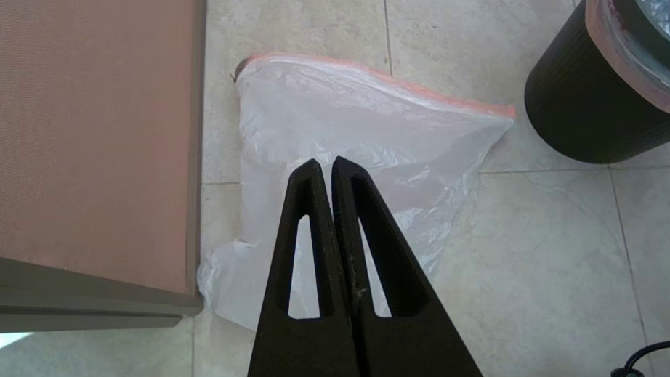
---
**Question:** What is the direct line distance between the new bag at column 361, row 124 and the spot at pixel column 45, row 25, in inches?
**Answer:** It comes to 15.4 in.

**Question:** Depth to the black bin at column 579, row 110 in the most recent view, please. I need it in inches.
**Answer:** I'd say 26.0 in.

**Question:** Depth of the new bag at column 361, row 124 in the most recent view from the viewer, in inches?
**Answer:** Somewhere near 24.3 in.

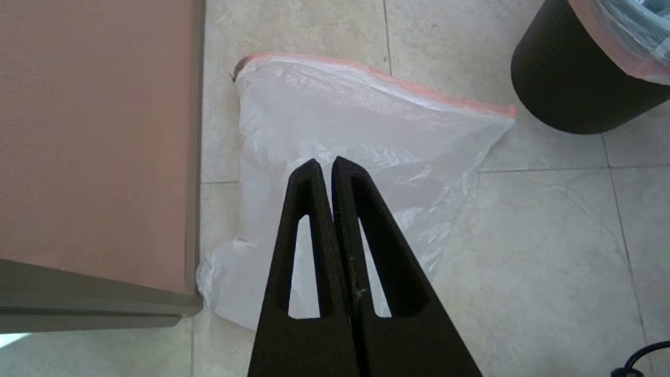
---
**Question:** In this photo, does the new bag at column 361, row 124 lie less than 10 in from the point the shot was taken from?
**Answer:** no

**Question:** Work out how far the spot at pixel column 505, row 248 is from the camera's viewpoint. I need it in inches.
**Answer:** Roughly 27.4 in.

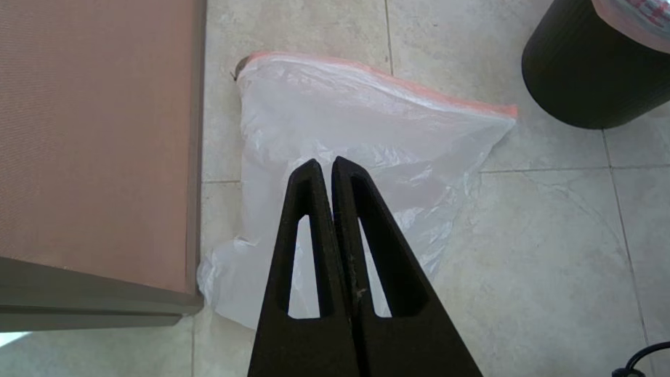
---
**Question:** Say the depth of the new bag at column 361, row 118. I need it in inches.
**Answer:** About 24.5 in from the camera.

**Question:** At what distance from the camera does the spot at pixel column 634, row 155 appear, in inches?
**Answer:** I'd estimate 29.2 in.

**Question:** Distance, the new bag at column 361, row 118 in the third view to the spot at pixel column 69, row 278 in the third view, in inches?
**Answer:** ~16.5 in

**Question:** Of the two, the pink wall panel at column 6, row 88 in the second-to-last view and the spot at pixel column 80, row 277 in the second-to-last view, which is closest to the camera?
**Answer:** The pink wall panel at column 6, row 88 in the second-to-last view, I think.

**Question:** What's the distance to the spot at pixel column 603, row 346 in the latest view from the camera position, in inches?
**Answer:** About 26.2 in.

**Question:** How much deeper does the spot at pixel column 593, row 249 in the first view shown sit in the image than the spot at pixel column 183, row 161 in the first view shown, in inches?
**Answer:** 3.9 in.

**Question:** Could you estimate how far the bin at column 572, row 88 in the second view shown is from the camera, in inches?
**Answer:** That's 26.5 in.

